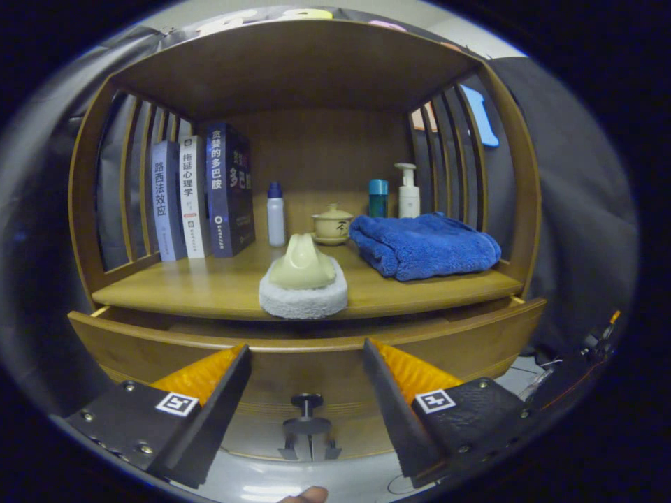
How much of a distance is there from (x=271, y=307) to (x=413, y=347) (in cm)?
11.2

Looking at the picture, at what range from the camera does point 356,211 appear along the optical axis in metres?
0.515

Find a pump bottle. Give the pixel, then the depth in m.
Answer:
[408, 191], 0.430 m

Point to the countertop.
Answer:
(221, 286)

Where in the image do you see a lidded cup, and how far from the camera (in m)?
(332,226), 0.405 m

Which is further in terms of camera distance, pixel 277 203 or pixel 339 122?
pixel 339 122

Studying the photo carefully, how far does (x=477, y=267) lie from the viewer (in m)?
0.240

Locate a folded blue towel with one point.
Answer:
(423, 244)

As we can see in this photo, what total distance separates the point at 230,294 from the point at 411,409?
19.6 cm

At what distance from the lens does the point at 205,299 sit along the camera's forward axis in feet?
0.623

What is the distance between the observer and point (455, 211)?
0.377m

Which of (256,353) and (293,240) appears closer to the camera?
(256,353)

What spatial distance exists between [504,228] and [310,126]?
746 mm

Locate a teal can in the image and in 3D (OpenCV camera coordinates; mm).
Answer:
(377, 198), at (82, -117, 424)

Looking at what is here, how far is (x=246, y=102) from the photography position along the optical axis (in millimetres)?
366

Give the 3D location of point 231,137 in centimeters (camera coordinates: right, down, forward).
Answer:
(-17.6, -23.5, 32.5)

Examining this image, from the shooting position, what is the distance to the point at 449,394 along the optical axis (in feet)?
0.217

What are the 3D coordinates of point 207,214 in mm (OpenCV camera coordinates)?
(-217, -77, 347)

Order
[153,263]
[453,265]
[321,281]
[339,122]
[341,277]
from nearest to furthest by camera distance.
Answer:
[321,281]
[341,277]
[453,265]
[153,263]
[339,122]

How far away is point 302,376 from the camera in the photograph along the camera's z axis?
13.5 centimetres

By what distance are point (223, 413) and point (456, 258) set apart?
25.8 centimetres

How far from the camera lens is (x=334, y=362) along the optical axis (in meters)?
0.137

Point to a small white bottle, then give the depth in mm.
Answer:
[275,213], 405 mm
